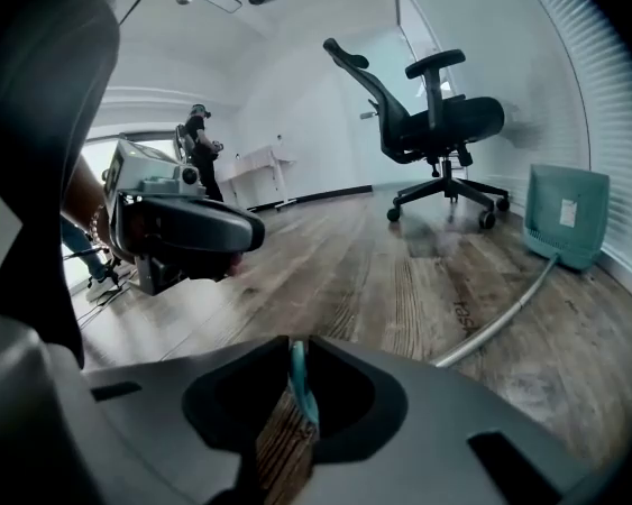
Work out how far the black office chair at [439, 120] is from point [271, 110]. Approximately 2743 mm.
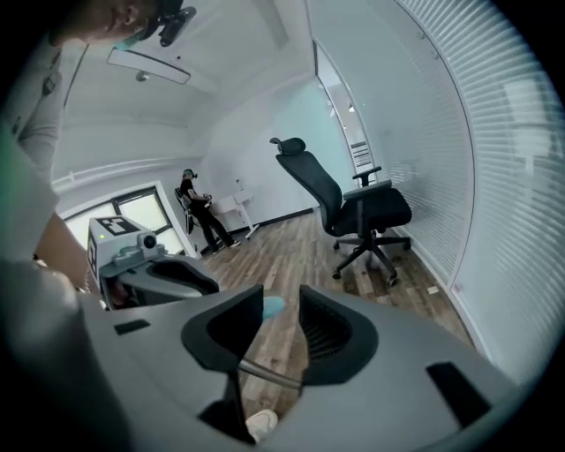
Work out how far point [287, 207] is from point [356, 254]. Approximately 1812 mm.
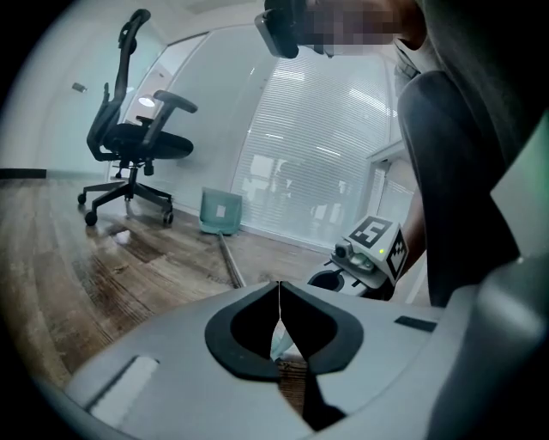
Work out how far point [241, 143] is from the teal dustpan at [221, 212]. Approximately 514 mm.
